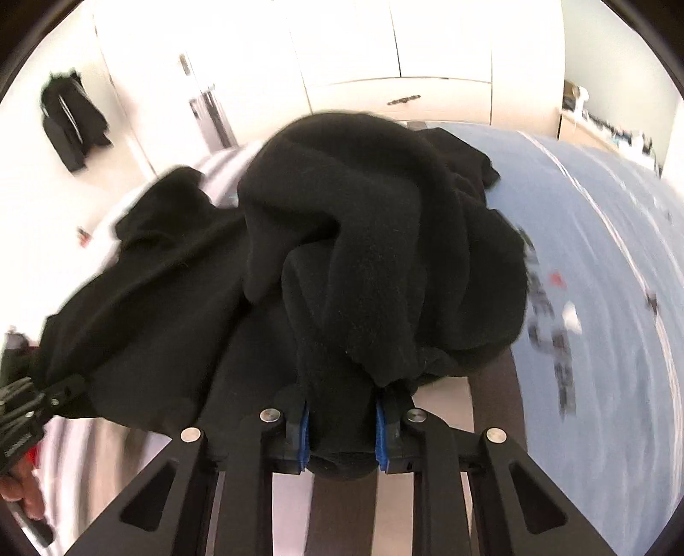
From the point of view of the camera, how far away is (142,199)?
23.1cm

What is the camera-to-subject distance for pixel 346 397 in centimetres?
8.4

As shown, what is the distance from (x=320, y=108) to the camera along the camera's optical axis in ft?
3.023

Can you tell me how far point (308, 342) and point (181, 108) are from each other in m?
2.170

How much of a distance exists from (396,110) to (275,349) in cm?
113.3

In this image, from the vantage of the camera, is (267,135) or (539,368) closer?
(539,368)

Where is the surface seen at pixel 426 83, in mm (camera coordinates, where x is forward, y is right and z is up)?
(772, 339, 871)

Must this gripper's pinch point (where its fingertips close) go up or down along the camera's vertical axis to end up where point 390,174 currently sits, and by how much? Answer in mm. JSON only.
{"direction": "up", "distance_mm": 77}

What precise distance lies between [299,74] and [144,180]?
1.807m

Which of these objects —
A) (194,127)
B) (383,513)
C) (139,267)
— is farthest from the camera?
(194,127)

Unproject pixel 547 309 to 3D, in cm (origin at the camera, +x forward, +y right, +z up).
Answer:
(18.1, 18.0, -1.0)

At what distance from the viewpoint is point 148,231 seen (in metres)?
0.217

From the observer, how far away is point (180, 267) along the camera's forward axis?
20.5 centimetres

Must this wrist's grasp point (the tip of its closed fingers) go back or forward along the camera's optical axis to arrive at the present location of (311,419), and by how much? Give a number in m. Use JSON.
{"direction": "back", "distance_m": 0.046}

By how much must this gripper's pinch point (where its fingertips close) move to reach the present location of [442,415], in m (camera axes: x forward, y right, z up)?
(0.026, 0.065, -0.042)

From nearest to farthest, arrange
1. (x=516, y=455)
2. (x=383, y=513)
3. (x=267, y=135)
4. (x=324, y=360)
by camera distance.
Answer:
(x=516, y=455), (x=324, y=360), (x=383, y=513), (x=267, y=135)

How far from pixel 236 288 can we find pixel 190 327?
47 millimetres

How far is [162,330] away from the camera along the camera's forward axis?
177 millimetres

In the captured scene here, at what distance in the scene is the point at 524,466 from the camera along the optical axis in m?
0.048

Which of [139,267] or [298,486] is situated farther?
[139,267]

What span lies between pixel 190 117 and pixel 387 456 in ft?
7.173

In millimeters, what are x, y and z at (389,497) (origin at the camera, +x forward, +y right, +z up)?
(129, 29, -125)

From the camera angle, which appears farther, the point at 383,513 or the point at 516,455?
the point at 383,513

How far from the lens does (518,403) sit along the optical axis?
0.146 m

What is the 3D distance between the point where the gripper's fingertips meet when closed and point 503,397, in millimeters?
118

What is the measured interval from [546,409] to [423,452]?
15.2 centimetres

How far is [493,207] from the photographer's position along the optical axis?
0.263 meters
